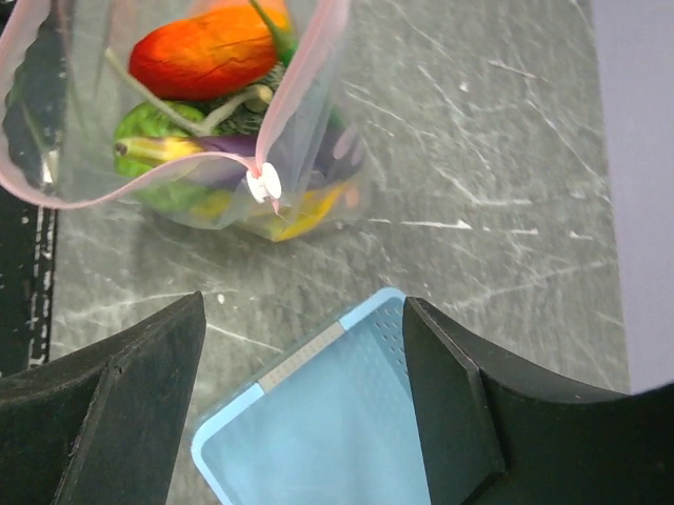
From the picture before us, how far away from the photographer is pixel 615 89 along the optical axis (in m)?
0.688

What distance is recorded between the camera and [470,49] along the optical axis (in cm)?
58.9

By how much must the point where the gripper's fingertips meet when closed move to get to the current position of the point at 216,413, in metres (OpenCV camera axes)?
(-0.075, 0.096, 0.170)

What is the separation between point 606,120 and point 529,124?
16.8cm

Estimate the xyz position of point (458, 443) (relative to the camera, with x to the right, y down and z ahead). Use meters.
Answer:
(0.024, 0.038, 0.092)

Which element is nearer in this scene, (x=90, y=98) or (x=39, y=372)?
(x=39, y=372)

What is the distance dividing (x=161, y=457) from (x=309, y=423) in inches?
13.35

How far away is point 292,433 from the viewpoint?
16.56 inches

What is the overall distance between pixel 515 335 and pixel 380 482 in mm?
242

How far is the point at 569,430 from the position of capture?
0.052 meters

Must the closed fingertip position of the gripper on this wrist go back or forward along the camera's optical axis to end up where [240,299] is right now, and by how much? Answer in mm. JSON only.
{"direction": "forward", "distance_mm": 270}

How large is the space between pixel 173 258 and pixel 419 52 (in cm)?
38.0

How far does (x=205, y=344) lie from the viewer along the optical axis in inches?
15.76

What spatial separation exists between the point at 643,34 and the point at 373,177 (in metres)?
0.483

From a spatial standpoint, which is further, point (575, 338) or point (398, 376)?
point (575, 338)

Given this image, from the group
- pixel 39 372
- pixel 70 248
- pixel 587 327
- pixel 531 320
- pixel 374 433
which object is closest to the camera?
pixel 39 372

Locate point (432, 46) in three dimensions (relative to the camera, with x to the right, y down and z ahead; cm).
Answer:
(11.6, -25.3, 56.2)

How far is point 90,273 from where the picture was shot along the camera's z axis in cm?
36.6

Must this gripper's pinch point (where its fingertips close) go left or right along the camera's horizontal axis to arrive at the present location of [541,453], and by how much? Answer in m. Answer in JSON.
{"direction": "right", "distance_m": 0.037}

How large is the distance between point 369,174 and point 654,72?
460mm

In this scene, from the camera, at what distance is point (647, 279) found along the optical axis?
0.637 meters

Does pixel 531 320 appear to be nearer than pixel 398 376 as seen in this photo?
No

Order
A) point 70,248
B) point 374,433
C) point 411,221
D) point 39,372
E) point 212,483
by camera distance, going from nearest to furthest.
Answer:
point 39,372
point 212,483
point 70,248
point 374,433
point 411,221

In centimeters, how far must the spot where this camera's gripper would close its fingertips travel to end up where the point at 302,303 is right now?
29.9

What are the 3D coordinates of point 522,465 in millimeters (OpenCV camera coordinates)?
(26, 30, 64)

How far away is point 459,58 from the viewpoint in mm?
580

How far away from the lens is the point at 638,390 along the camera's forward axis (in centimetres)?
64.0
